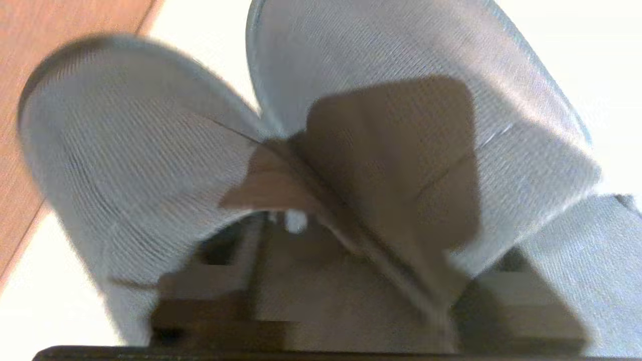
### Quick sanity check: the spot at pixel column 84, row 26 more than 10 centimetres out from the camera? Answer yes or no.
Yes.

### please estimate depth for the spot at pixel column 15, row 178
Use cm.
Approx. 17.5 centimetres.

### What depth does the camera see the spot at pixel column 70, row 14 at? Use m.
Approx. 0.166 metres.

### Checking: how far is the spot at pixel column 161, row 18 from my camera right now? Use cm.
Approx. 16.7 centimetres.

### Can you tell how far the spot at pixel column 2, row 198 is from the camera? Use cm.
Approx. 17.6 centimetres.

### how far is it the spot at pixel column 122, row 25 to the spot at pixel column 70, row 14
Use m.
Approx. 0.026 metres.

